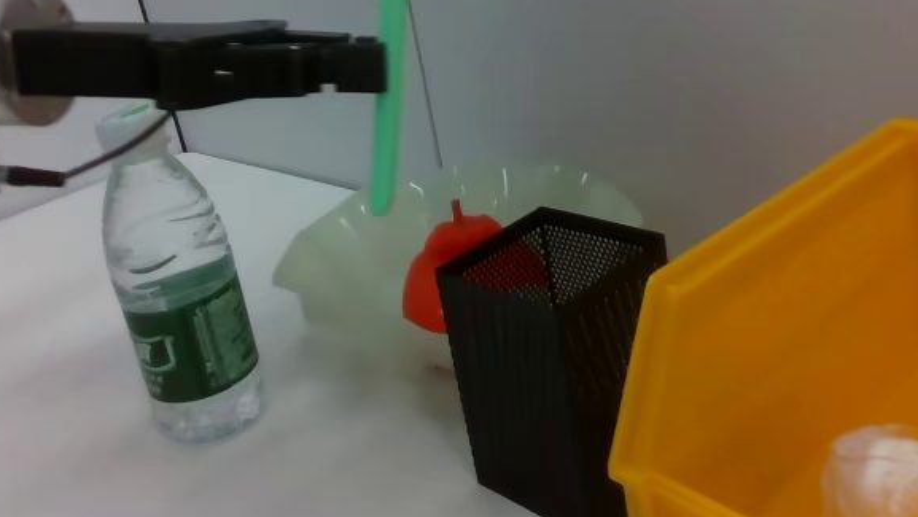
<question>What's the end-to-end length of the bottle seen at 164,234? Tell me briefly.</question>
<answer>16.1 centimeters end to end.</answer>
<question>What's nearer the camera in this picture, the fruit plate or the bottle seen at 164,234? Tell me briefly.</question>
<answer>The bottle is the nearer one.</answer>
